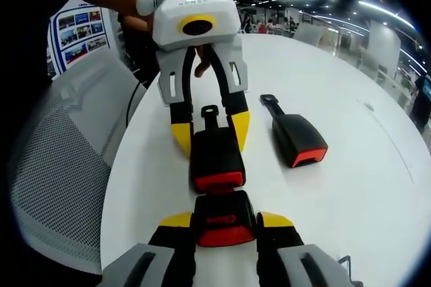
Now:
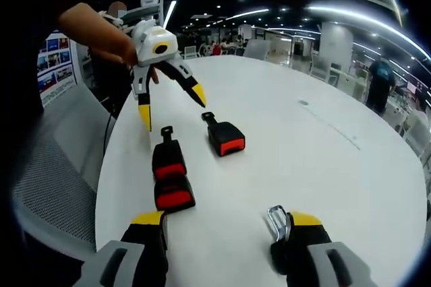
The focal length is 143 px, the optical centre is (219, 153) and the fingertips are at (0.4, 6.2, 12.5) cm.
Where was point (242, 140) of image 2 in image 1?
[324, 151]
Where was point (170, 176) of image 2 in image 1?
[221, 191]
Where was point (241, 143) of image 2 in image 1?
[321, 154]
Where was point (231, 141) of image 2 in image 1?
[311, 151]
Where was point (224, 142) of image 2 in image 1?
[303, 150]
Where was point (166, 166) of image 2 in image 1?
[216, 174]
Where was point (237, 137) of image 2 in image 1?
[320, 145]
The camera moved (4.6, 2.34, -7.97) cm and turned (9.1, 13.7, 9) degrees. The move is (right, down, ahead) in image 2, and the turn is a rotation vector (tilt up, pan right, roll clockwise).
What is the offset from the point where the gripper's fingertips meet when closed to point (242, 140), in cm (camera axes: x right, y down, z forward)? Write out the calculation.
Match in image 1: (324, 151)
Lens distortion: too large to triangulate
Depth by eye ≈ 23.3 cm
Right of the camera = (x − centre x) × depth / focal length = (242 − 219) × 23.3 / 143 = 3.7 cm
Down from the camera = (y − centre y) × depth / focal length = (140 − 153) × 23.3 / 143 = -2.1 cm
From the fingertips = (right, down, depth) − fingertips = (3.7, -2.1, 23.3) − (0.4, 6.2, 12.5) = (3.3, -8.3, 10.8) cm
Between the fingers? no
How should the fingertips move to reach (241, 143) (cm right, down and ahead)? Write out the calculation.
Match in image 1: (321, 154)
Lens distortion: too large to triangulate
Depth by eye ≈ 23.4 cm
Right of the camera = (x − centre x) × depth / focal length = (241 − 219) × 23.4 / 143 = 3.6 cm
Down from the camera = (y − centre y) × depth / focal length = (143 − 153) × 23.4 / 143 = -1.6 cm
From the fingertips = (right, down, depth) − fingertips = (3.6, -1.6, 23.4) − (0.4, 6.2, 12.5) = (3.2, -7.8, 10.9) cm
Between the fingers? no
